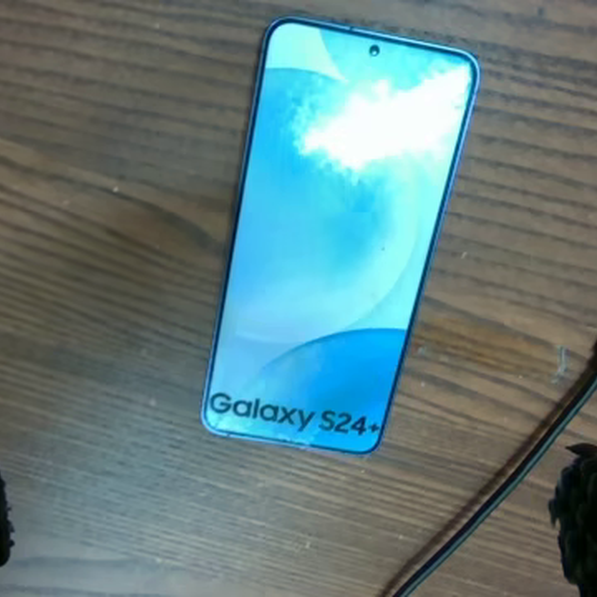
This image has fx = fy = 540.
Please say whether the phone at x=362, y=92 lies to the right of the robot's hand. Yes
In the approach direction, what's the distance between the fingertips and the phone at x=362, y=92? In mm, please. Approximately 127 mm.
